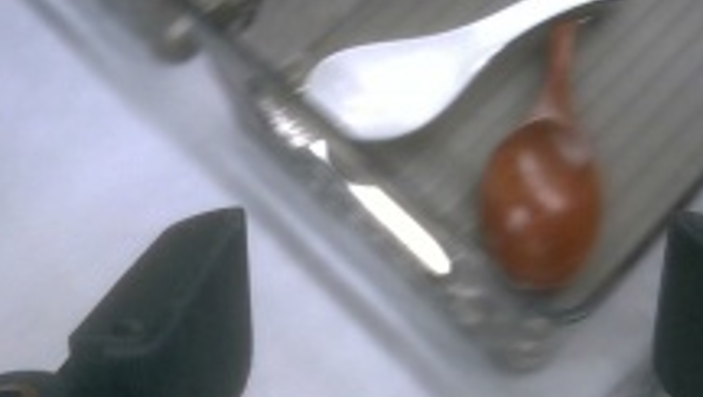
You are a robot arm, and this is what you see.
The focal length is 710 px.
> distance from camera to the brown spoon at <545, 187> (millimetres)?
~229 millimetres.
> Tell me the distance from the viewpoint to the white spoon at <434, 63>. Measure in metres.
~0.261 metres.
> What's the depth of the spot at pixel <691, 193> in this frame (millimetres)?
~248 millimetres.
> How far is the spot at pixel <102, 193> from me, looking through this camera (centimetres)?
~27.1 centimetres.
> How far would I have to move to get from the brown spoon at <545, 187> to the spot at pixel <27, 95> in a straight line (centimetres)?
~20.8 centimetres.
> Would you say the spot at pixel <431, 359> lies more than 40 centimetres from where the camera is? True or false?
False.
